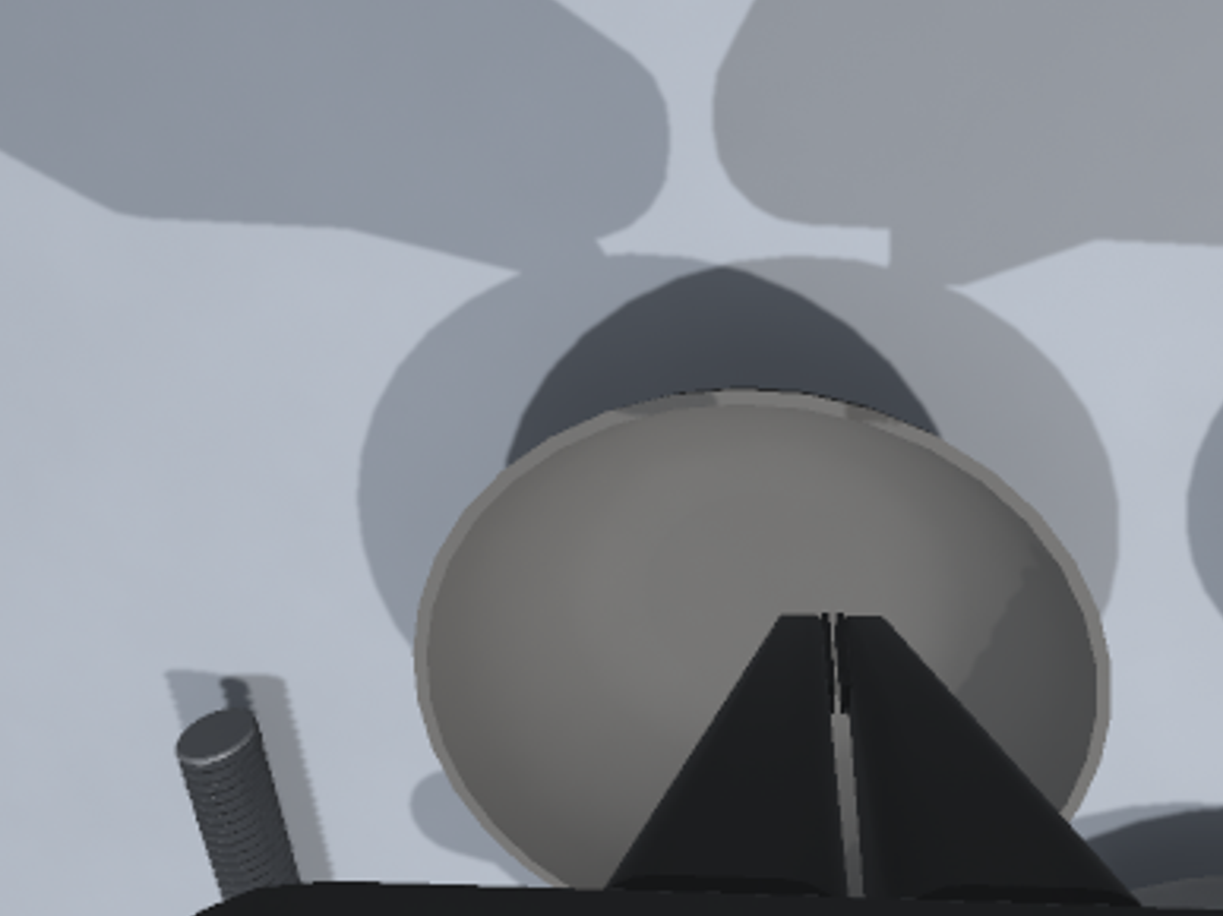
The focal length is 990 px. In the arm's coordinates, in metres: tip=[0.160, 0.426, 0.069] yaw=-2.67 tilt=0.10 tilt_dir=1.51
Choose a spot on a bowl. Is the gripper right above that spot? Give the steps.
Bowl: pixel (687, 579)
Going straight down, the gripper lands at: (832, 426)
Gap right in the picture: about -0.034 m
Gap up in the picture: about -0.053 m
Picture right, in the arm's axes = (cos(yaw), sin(yaw)) = (cos(-2.67), sin(-2.67)) = (-0.891, -0.454)
Picture up, in the arm's axes = (-sin(yaw), cos(yaw)) = (0.454, -0.891)
Move = gap right * picture right + gap up * picture up = -0.034 * (-0.891, -0.454) + (-0.053) * (0.454, -0.891) = (0.006, 0.063) m
Target = tip + move = (0.160, 0.426) + (0.006, 0.063) = (0.166, 0.489) m
Length of the move = sqrt(0.006^2 + 0.063^2) = 0.063 m
Lined up (within 0.02 m)? 0.063 >= 0.02, so no
